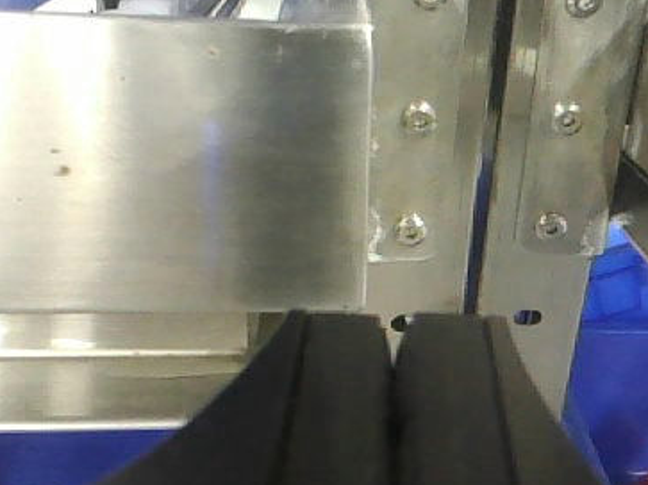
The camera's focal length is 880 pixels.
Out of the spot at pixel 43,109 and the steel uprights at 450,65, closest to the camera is the spot at pixel 43,109.
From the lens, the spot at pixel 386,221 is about 34.5 cm away.
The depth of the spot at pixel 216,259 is 20.9 cm.
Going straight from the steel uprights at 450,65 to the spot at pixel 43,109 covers 16.5 cm.
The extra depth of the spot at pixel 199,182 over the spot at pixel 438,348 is 8.9 cm.
